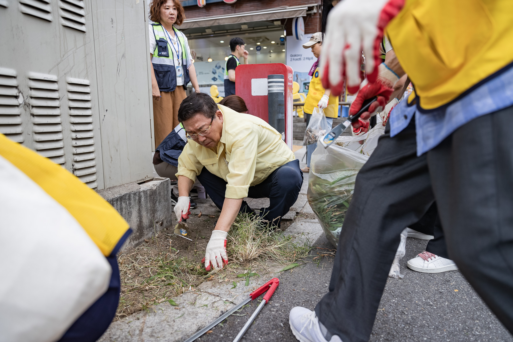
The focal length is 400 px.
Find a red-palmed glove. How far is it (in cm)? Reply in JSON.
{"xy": [373, 91], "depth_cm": 128.5}
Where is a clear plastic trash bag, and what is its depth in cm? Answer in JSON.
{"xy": [341, 184], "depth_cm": 179.3}
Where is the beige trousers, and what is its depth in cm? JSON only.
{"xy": [166, 113], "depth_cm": 300.5}
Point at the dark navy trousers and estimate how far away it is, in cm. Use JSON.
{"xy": [268, 188], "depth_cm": 225.2}
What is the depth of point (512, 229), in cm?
88.9
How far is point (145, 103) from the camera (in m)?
2.21
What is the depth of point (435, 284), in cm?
169.9
